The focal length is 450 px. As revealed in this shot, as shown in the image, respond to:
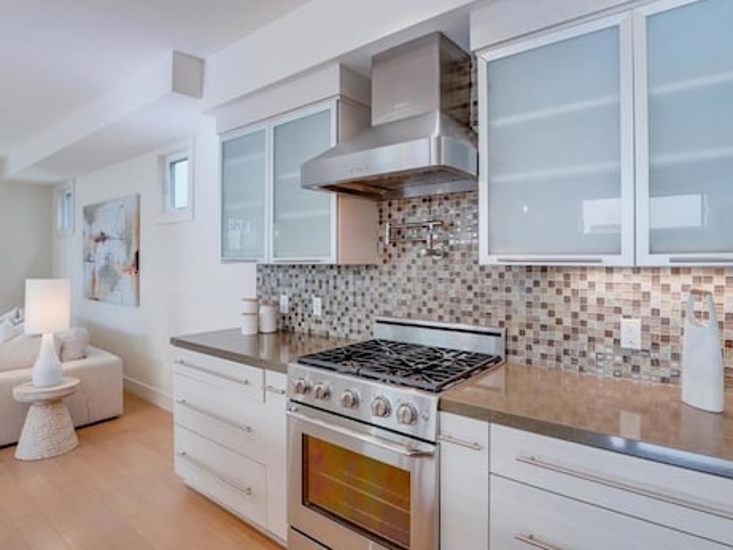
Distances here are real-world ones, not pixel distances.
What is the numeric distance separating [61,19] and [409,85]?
1.98 m

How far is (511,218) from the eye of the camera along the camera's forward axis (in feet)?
5.73

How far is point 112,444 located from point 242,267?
5.46ft

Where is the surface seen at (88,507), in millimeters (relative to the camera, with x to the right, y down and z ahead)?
(-1566, 1309, 2617)

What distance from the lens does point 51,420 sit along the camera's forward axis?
3328mm

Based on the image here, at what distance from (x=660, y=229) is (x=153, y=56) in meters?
3.03

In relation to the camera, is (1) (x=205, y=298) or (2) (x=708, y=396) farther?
(1) (x=205, y=298)

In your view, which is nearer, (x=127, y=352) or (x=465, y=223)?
(x=465, y=223)

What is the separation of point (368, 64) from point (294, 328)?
65.6 inches

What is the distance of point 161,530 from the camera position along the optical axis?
239cm

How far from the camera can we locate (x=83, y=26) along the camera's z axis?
98.7 inches

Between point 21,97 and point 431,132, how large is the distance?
3.68m

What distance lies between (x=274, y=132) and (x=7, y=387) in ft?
9.27

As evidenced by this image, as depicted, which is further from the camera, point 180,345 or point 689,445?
point 180,345

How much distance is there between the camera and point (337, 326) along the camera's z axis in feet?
8.93

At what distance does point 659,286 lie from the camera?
5.39 feet

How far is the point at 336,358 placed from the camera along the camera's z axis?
2.03 metres

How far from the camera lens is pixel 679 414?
1.37 metres

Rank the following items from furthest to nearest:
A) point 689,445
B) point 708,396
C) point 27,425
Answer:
point 27,425 > point 708,396 > point 689,445

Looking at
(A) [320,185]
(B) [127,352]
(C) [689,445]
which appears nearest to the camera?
(C) [689,445]

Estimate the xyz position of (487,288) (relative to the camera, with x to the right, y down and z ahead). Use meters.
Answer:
(0.57, 0.06, 2.09)

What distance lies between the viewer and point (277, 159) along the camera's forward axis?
260cm

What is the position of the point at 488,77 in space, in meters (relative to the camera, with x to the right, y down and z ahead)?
(0.50, -0.81, 1.78)
